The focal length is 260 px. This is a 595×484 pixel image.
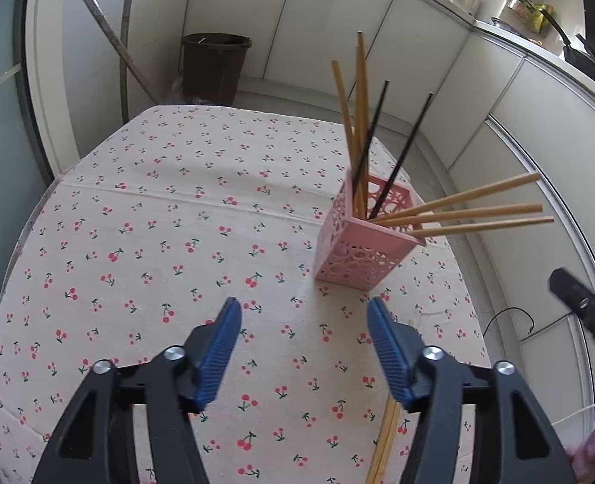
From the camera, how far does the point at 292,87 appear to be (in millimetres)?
1035

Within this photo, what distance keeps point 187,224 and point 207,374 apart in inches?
9.02

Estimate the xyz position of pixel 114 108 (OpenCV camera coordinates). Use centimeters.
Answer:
(-51.3, -36.8, 52.5)

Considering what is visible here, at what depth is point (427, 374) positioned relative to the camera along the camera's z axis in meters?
0.066

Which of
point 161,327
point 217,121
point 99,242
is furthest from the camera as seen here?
point 217,121

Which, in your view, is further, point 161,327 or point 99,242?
point 99,242

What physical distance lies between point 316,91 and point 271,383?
117.7 cm

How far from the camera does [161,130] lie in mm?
355

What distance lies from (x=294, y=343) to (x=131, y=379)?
0.180m

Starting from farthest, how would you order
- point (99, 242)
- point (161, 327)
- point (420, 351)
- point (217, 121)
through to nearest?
point (217, 121), point (99, 242), point (161, 327), point (420, 351)

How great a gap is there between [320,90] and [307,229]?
0.994 metres

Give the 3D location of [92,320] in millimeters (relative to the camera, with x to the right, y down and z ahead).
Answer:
(-191, 74, 180)

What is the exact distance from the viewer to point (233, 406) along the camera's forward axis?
18.0 centimetres

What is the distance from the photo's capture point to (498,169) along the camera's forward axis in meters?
0.674

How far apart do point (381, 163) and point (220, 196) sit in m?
0.299

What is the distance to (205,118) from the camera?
1.300ft

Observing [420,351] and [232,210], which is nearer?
[420,351]

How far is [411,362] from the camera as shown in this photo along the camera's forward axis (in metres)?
0.071

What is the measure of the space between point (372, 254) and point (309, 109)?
3.466 feet

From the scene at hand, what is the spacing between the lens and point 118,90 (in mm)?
506

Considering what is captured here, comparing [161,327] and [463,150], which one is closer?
[161,327]

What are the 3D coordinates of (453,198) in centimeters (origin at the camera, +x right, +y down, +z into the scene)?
(12.7, -3.5, 18.5)

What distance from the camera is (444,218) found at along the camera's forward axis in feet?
0.623
